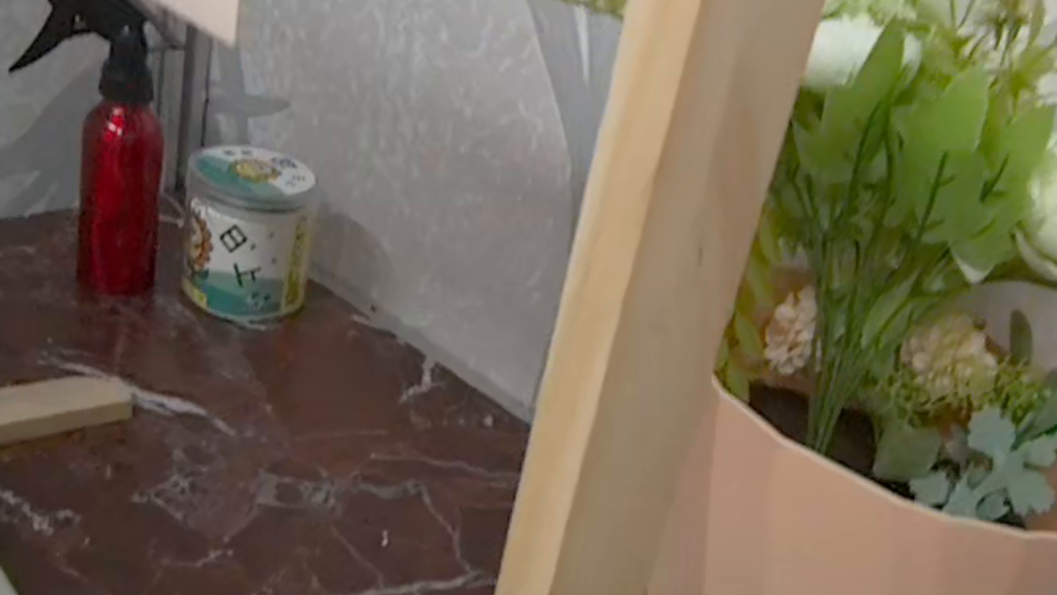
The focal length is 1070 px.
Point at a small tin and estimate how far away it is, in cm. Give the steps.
Position in the image: (243, 186)
Edge pixels: (188, 232), (310, 235)
Apparent size = sqrt((310 - 188)^2 + (235 - 232)^2) = 122 px
Physical size: about 7.6 cm
Distance = focal length * physical size / apparent size = 1070 * 7.6 / 122 = 66.7 cm
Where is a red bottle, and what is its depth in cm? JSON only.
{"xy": [106, 21], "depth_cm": 63.8}
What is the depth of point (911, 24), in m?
0.413
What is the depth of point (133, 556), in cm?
50.9
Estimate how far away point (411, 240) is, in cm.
79.3
